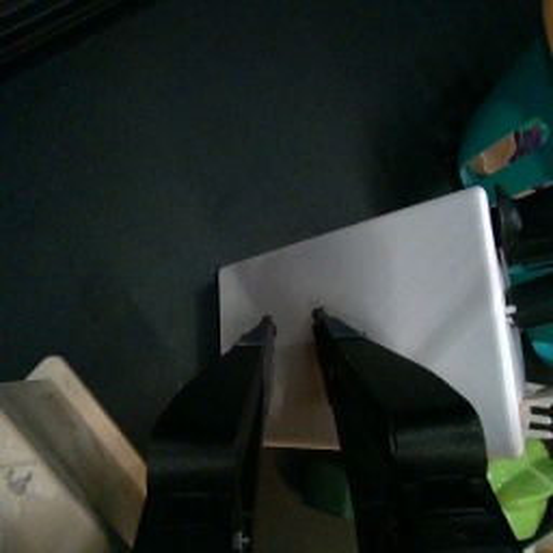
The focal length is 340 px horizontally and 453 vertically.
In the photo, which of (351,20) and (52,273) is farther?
(351,20)

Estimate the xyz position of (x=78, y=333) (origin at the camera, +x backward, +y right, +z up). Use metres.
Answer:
(-0.163, -0.096, -0.020)

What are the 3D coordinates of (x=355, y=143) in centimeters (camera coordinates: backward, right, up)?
(-23.0, 5.3, 6.9)

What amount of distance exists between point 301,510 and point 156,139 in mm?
176

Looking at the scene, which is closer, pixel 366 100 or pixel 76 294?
pixel 76 294

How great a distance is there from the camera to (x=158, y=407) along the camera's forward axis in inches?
6.77

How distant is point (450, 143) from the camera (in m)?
0.26

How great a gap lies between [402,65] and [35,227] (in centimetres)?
25.1

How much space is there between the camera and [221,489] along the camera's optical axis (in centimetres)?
7.0

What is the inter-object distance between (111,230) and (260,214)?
0.265 feet

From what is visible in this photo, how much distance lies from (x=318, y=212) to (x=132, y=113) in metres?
0.12

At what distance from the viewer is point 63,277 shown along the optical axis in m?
0.16

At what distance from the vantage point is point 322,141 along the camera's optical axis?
0.22 m

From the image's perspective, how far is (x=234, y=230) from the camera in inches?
7.68

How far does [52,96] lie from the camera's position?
0.554ft

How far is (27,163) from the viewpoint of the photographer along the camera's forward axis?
16.2 cm

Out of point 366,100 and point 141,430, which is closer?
point 141,430

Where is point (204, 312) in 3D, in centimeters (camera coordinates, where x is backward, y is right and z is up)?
(-18.4, -4.0, -1.4)

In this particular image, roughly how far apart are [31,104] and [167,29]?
7.8 centimetres

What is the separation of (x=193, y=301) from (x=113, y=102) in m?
0.09

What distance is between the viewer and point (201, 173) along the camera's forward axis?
192 mm
